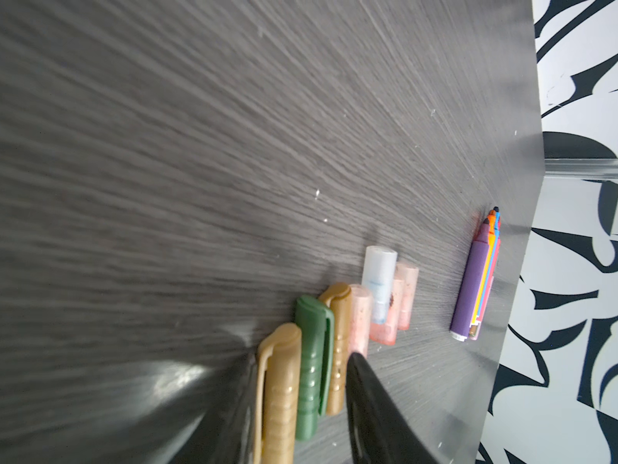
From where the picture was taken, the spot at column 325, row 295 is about 117 mm away.
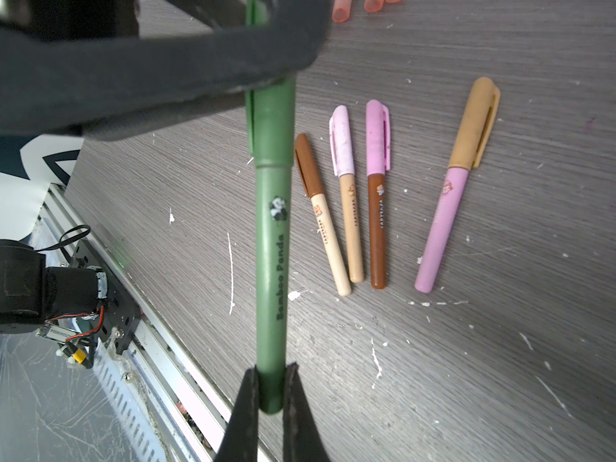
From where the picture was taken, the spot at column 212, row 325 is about 258 mm away.
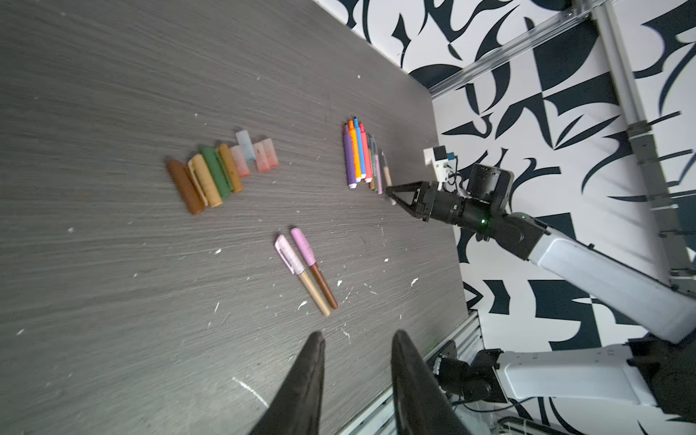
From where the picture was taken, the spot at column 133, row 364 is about 220 mm away.
